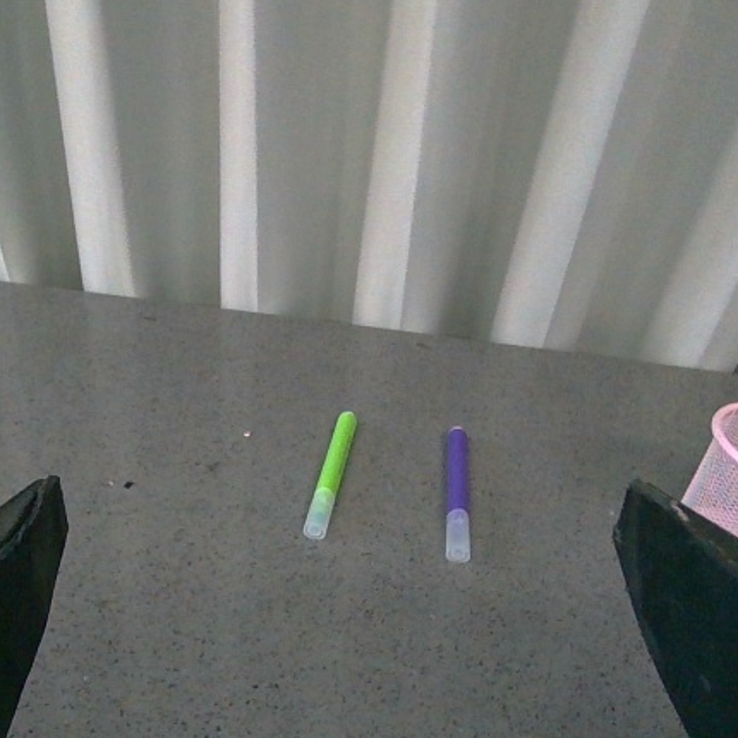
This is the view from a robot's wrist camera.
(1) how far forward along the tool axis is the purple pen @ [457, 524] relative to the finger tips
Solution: About 274 millimeters
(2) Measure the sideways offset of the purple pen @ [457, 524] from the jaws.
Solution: 119 millimeters to the right
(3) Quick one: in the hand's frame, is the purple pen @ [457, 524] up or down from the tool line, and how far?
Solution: 261 millimeters down
